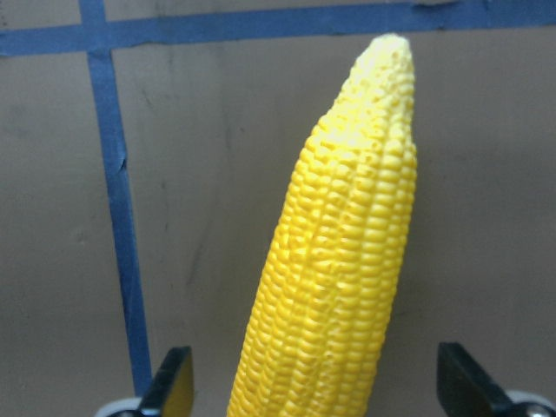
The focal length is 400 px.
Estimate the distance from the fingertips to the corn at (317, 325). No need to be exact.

The fingertips are 4 centimetres from the corn at (317, 325).

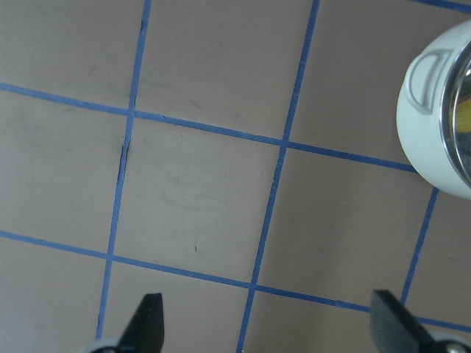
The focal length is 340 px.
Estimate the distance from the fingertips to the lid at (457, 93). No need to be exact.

The fingertips are 34 centimetres from the lid at (457, 93).

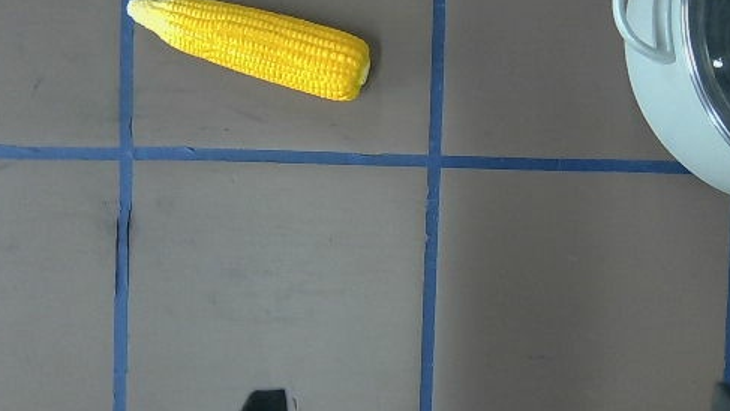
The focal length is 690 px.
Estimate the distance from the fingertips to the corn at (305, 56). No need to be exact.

The fingertips are 37 centimetres from the corn at (305, 56).

